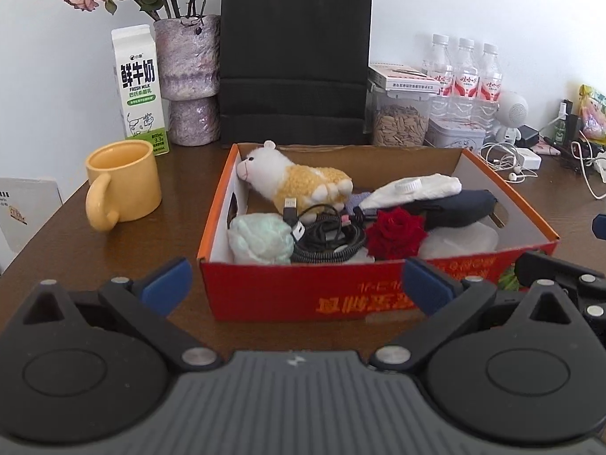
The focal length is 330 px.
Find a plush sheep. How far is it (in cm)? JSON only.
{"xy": [294, 181], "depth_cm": 35.1}
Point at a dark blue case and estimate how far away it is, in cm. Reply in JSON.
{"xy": [458, 210], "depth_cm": 28.7}
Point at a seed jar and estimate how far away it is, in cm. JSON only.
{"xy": [401, 116], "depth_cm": 55.7}
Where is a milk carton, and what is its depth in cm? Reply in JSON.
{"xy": [139, 88], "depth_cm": 49.2}
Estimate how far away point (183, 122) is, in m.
0.581
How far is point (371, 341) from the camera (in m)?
0.243
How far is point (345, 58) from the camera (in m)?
0.519
